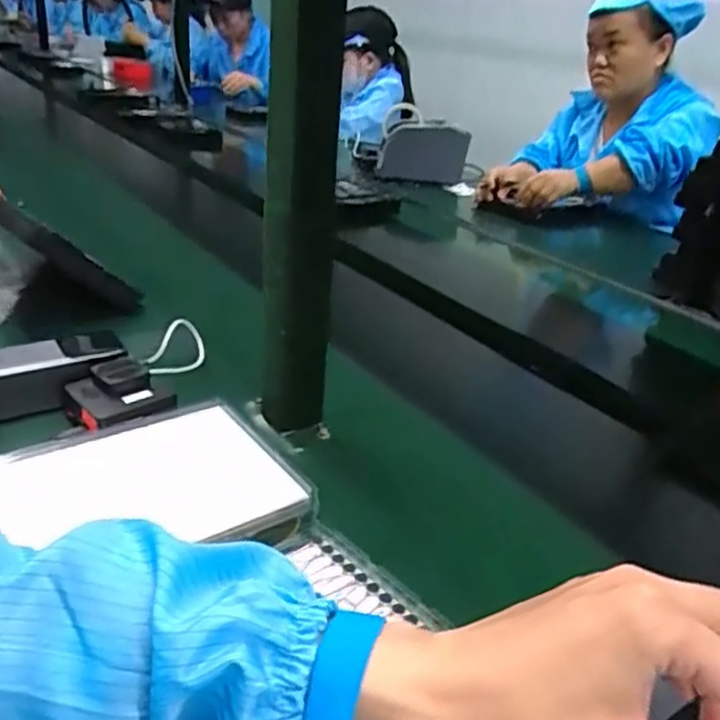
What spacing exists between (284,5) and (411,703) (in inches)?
17.63

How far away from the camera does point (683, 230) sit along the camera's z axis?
1.134m

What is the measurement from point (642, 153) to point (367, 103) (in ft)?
3.894

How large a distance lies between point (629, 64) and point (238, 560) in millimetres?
1524

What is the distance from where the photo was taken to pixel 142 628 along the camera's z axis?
264mm

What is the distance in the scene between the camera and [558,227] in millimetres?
1483

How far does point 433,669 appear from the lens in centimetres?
25.5

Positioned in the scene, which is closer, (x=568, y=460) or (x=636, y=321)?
(x=568, y=460)

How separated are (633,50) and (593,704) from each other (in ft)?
5.003

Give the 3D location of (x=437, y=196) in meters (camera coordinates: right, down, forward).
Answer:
(0.189, -0.399, 1.722)

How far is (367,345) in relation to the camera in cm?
103.1

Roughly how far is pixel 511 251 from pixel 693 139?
40.8 centimetres

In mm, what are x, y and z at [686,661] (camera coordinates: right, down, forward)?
(110, 102, 238)

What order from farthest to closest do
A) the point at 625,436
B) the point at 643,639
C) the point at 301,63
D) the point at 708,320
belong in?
the point at 708,320
the point at 625,436
the point at 301,63
the point at 643,639

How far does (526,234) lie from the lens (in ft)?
4.751

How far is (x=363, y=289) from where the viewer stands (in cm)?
98.7

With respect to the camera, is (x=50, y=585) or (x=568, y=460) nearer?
(x=50, y=585)

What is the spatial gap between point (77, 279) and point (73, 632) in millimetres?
671

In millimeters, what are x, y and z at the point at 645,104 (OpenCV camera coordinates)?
(601, -537, 1479)

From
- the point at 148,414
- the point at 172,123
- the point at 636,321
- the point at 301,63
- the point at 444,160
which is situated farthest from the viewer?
the point at 172,123

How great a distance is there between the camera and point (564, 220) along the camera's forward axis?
58.60 inches

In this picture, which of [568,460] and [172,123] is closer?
[568,460]

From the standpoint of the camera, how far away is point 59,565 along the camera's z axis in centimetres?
27.6
